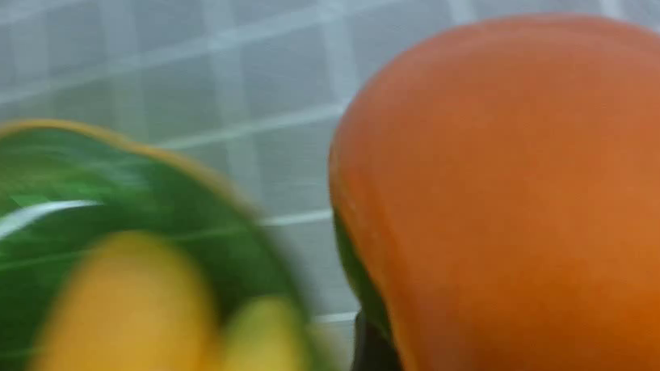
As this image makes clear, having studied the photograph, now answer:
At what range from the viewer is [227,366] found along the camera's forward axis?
21.6 centimetres

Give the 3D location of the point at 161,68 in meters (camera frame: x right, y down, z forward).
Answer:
(-0.069, -0.048, 0.295)

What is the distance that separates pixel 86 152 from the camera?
264 mm

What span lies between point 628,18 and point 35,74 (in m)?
0.236

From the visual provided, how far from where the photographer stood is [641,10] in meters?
0.242

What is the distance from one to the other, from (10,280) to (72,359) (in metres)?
0.103

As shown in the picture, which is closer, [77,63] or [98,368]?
[98,368]

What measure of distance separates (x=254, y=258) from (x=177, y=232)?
0.107 feet

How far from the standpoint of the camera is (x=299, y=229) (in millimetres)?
269

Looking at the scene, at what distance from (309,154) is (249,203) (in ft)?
0.097

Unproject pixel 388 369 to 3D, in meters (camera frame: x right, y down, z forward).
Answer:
(0.007, 0.024, 0.094)

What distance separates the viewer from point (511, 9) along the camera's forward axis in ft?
0.835

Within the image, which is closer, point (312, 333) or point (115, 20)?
point (312, 333)

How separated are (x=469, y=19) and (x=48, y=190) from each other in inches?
6.55

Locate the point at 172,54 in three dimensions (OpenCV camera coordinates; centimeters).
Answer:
(-6.4, -5.3, 29.4)

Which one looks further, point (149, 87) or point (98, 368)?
point (149, 87)

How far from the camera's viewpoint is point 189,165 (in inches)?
11.29

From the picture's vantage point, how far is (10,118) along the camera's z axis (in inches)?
12.45

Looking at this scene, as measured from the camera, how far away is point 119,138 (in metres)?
0.298

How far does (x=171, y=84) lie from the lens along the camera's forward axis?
29.3 cm
